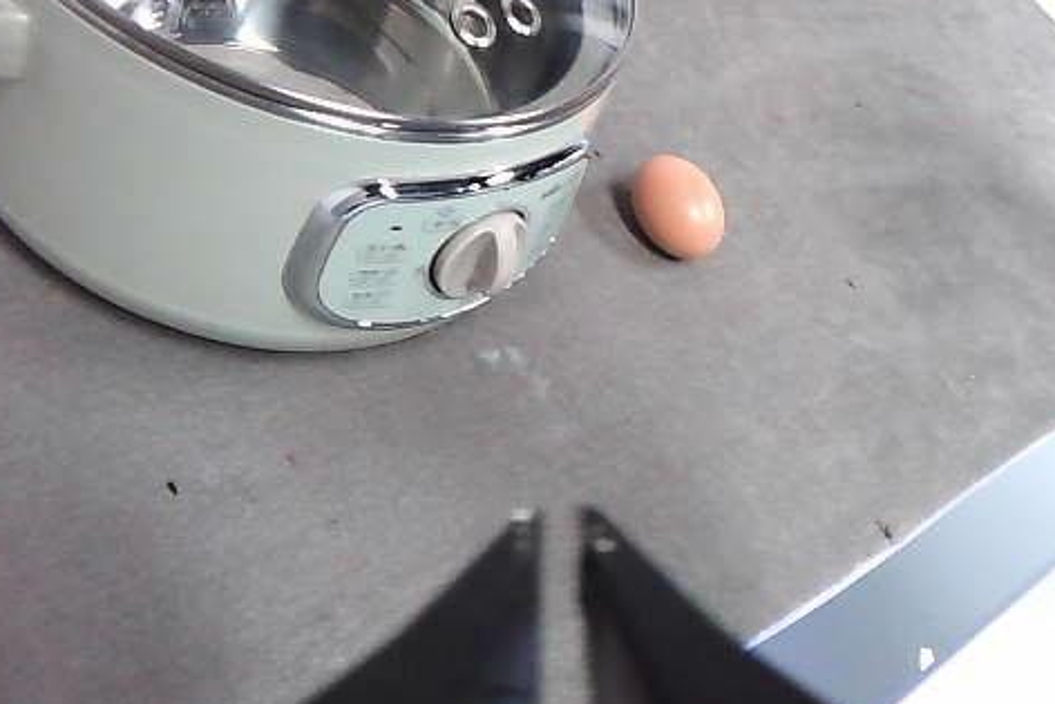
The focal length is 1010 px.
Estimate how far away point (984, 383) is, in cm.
58.6
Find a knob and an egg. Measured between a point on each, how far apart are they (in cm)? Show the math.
Knob: pixel (479, 262), depth ≈ 35.4 cm
Egg: pixel (676, 204), depth ≈ 51.6 cm
Difference in the image plane ≈ 9.7 cm
Depth difference = 51.6 - 35.4 = 16.2 cm
Straight-line distance = √(difference in the image plane² + depth difference²) = √(9.7² + 16.2²) = 18.9 cm
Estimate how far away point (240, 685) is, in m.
0.32
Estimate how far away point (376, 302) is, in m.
0.35
